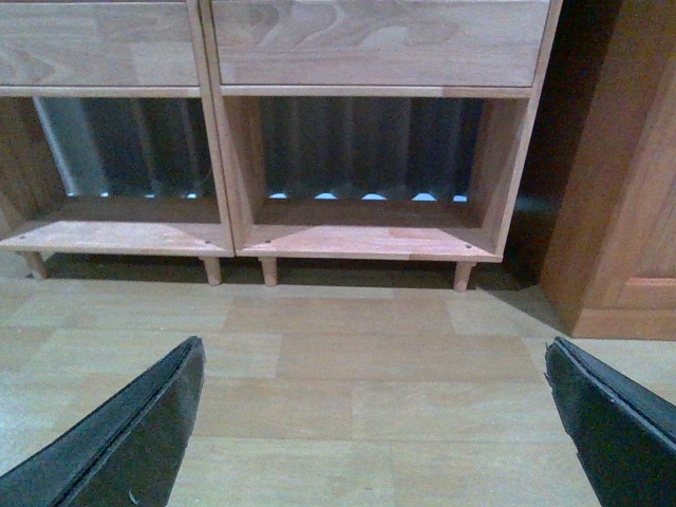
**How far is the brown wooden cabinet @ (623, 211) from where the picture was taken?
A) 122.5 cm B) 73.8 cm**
B

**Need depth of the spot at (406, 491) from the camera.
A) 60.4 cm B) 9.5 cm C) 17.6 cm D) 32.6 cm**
A

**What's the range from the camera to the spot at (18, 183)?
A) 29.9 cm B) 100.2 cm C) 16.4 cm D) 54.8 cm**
B

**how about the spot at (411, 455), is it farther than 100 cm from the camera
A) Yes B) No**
B

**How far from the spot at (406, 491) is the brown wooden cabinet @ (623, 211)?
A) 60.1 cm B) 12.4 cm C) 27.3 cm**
A

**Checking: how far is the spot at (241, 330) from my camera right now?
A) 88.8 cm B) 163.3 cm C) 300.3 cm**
A

